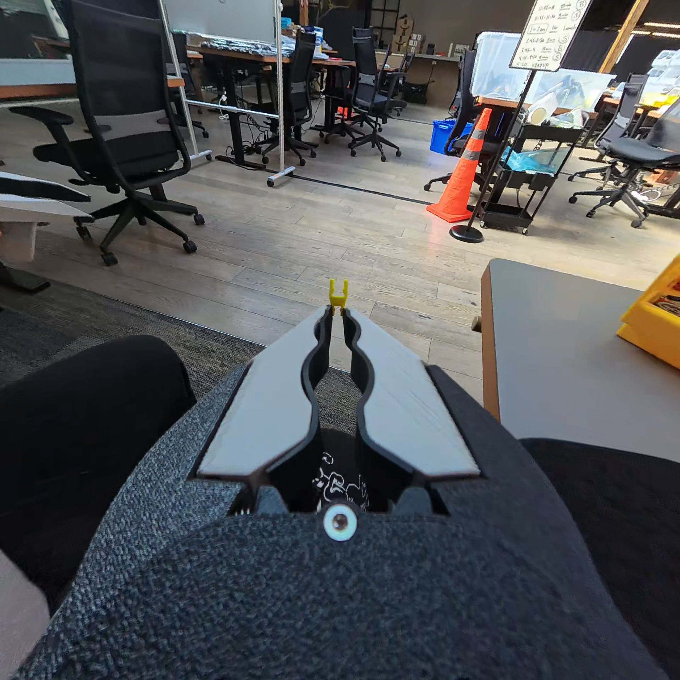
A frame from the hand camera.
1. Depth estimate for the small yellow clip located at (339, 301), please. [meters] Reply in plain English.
The depth is 0.14 m.
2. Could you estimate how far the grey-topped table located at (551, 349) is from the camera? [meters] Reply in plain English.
Close to 0.32 m.
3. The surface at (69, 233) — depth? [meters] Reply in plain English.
It's about 1.70 m away.
